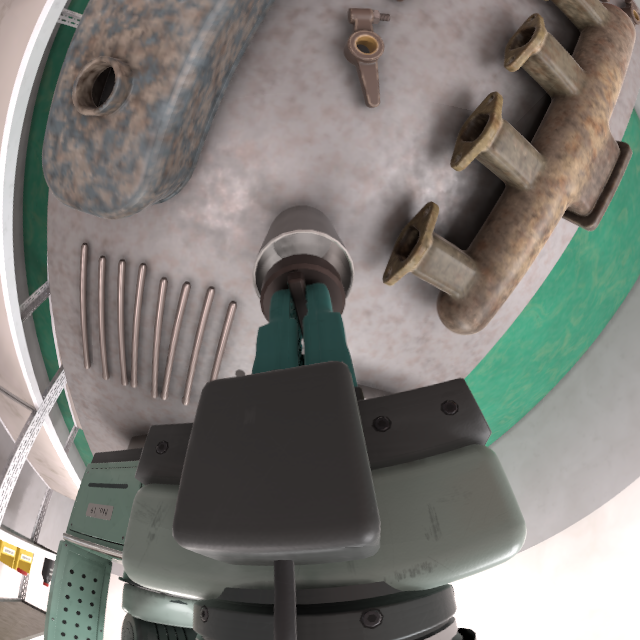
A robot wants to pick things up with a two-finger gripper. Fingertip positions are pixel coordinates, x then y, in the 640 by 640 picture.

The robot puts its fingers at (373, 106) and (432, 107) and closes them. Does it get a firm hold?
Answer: No

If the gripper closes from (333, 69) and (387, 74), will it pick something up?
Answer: Yes

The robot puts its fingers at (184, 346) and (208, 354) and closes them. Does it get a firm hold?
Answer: Yes

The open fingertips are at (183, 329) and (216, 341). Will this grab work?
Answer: No

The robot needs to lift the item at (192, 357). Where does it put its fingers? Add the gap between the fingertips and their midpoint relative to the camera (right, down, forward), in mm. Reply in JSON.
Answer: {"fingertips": [[184, 350], [207, 358]], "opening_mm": 30, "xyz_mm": [-150, 41, 327]}

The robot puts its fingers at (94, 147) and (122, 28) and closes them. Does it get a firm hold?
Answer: Yes

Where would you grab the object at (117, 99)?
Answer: [[92, 130], [121, 44]]

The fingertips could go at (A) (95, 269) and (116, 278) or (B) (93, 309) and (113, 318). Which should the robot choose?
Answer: B

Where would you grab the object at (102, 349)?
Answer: [[94, 322], [113, 330]]

